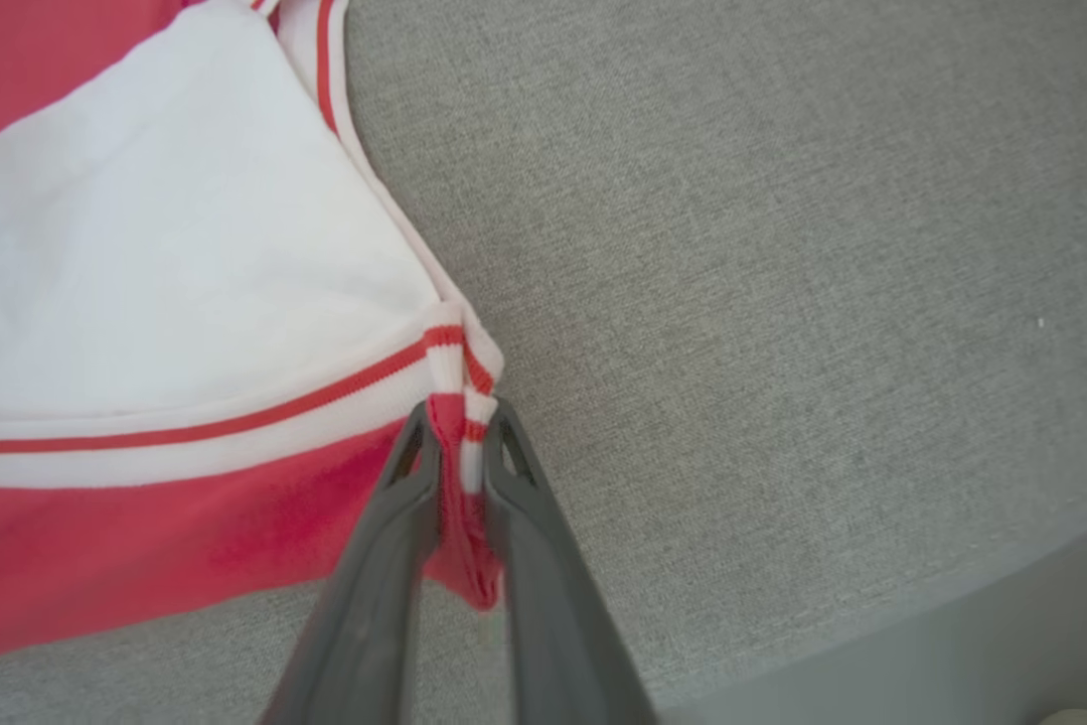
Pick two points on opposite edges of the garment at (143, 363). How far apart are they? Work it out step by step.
Physical size ≈ 16.0 cm
Endpoints: (101, 73), (179, 610)
Apparent size = sqrt((179 - 101)^2 + (610 - 73)^2) = 543 px
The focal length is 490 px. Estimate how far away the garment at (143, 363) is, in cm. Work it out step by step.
Distance from the camera = focal length * physical size / apparent size = 490 * 16.0 / 543 = 14.4 cm
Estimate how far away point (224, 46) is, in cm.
14.1
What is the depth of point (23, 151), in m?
0.142
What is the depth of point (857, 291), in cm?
12.6
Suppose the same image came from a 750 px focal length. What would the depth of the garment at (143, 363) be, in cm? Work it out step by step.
Distance from the camera = focal length * physical size / apparent size = 750 * 16.0 / 543 = 22.1 cm
